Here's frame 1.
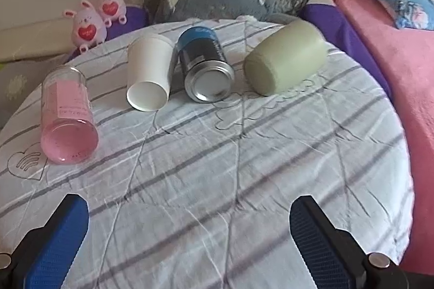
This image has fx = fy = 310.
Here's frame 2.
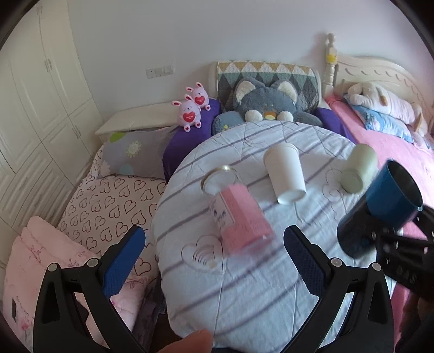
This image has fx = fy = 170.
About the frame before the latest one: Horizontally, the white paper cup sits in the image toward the left.
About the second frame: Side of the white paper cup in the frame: right.
